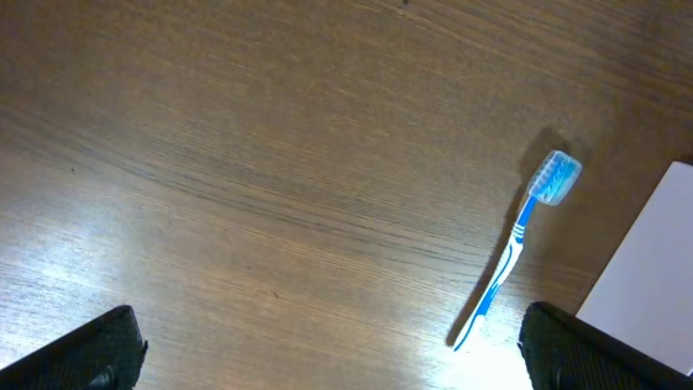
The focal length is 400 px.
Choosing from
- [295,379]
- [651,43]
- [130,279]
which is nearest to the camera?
[651,43]

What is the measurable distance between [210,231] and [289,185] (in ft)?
0.24

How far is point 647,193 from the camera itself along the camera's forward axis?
0.983 ft

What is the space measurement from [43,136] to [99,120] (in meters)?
0.05

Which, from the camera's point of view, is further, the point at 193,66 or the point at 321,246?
the point at 321,246

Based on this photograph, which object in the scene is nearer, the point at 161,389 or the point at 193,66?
the point at 193,66

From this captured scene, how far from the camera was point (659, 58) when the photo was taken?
26.6 cm

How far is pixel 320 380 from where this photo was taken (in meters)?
0.36

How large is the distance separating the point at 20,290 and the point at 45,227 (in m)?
0.07

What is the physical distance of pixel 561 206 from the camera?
303 mm

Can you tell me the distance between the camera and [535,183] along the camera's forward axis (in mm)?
286

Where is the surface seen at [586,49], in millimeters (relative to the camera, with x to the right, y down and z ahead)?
(158, -96, 265)

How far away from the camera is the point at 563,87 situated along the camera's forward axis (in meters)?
0.27

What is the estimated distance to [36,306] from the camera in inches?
13.24

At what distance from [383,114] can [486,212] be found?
0.11 metres

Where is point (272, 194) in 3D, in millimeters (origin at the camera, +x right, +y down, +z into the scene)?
(-56, -1, 300)

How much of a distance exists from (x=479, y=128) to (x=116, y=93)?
0.26m

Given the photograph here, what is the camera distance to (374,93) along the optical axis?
0.28 meters

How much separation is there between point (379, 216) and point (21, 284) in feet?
1.00

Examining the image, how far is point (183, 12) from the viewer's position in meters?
0.26

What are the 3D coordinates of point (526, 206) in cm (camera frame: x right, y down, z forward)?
(13.0, 0.8, 29.3)

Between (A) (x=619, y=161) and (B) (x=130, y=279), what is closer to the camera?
(A) (x=619, y=161)

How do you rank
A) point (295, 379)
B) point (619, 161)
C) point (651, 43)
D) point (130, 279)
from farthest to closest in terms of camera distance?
point (295, 379)
point (130, 279)
point (619, 161)
point (651, 43)
